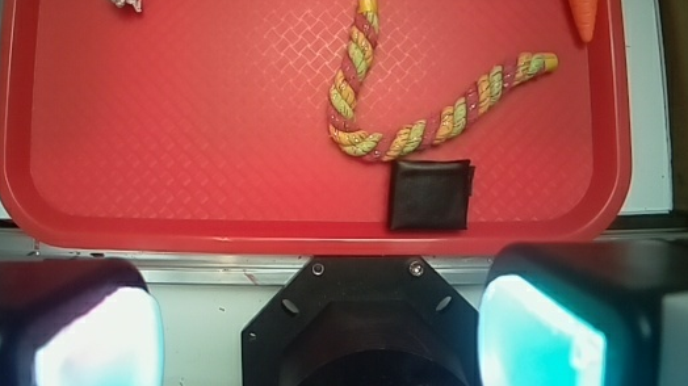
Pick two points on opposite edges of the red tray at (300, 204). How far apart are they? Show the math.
Real size ~ 42.4 cm
Opposite edges: (3, 32), (621, 32)
Size in the image = 621 - 3 = 618 px
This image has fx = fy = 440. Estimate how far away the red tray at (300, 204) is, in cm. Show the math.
Depth = focal length * real size / size in the image = 440 * 42.4 / 618 = 30.2 cm
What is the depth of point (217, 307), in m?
0.294
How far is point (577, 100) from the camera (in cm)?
28.7
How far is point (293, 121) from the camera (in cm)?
29.5
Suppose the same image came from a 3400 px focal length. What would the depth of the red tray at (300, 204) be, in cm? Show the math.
Depth = focal length * real size / size in the image = 3400 * 42.4 / 618 = 233.3 cm
